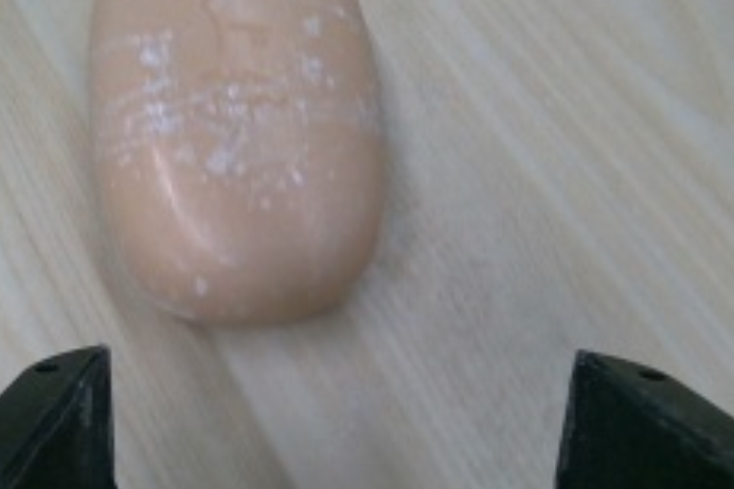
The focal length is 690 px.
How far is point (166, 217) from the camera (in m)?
0.125
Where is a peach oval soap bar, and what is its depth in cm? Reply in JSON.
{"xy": [239, 147], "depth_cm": 12.5}
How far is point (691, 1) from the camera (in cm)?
16.6
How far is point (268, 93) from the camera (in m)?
0.128
